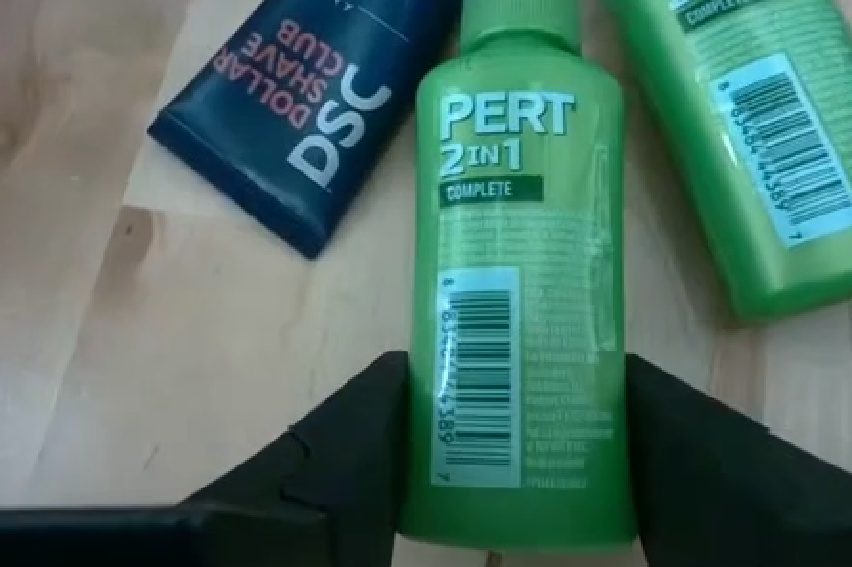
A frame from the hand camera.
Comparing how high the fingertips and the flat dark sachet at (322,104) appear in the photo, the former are lower.
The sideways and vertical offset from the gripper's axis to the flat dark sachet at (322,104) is 4 cm to the left and 5 cm up.
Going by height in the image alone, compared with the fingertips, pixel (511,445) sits lower.
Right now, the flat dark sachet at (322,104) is 6 cm from the gripper tips.
